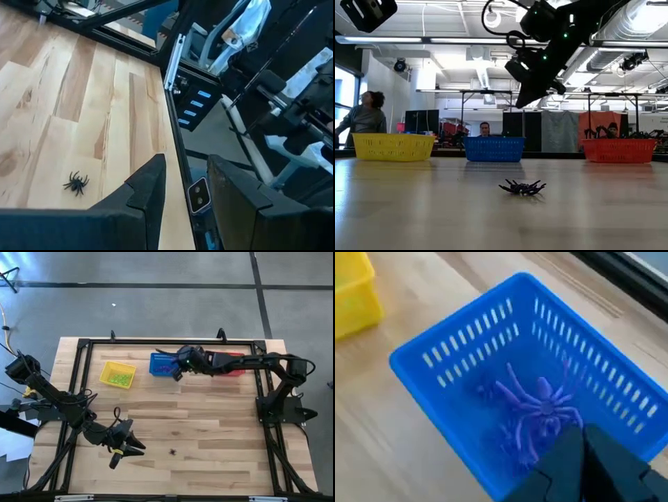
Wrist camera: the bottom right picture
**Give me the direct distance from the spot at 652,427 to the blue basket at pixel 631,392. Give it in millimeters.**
27 millimeters

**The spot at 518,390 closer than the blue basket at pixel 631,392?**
no

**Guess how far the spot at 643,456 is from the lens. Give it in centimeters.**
18 centimeters

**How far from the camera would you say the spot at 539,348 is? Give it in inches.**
11 inches

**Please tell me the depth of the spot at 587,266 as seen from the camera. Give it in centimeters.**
32 centimeters

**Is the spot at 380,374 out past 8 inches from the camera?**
yes

